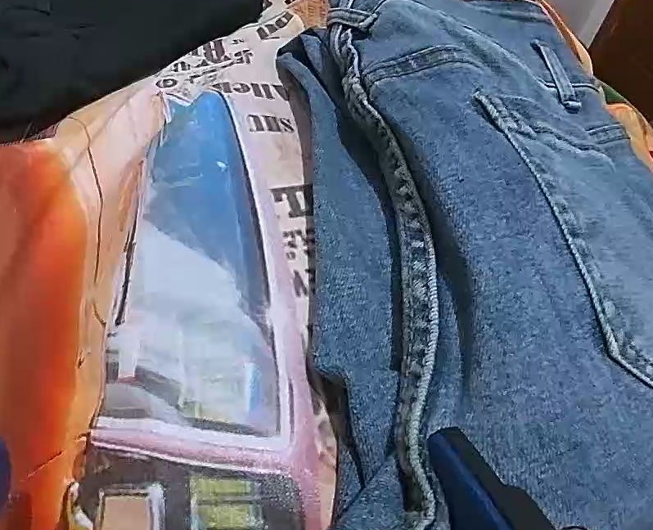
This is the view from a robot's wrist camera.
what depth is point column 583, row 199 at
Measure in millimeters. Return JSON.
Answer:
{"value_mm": 162}
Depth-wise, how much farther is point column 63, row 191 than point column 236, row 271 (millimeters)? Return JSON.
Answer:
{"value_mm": 77}
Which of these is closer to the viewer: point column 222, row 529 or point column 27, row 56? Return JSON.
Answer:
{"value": "point column 222, row 529"}
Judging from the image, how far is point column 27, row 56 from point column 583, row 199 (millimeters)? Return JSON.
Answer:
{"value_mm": 380}
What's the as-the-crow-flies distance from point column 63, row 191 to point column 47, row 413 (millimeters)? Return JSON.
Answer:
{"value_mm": 144}
